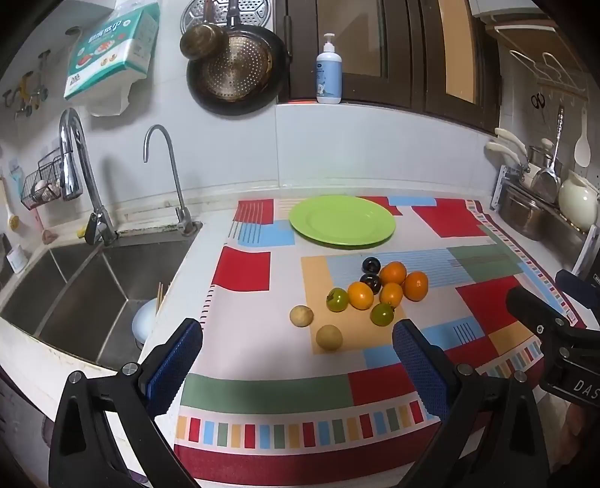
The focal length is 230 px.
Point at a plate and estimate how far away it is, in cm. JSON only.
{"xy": [332, 219], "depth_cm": 47.5}
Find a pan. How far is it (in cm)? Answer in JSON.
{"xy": [236, 82], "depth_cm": 35.8}
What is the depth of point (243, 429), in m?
0.163
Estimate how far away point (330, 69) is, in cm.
38.5
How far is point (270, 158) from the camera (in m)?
0.505
